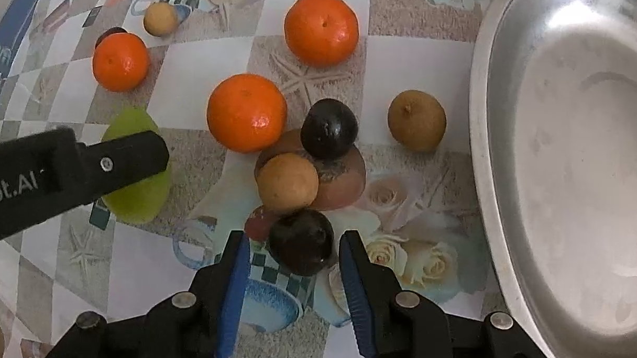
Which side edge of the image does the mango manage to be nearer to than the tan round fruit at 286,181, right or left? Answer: Left.
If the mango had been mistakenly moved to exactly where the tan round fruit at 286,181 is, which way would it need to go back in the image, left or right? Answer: Left.
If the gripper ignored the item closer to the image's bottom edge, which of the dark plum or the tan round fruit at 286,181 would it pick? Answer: The tan round fruit.
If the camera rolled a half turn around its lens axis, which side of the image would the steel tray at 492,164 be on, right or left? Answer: Left.
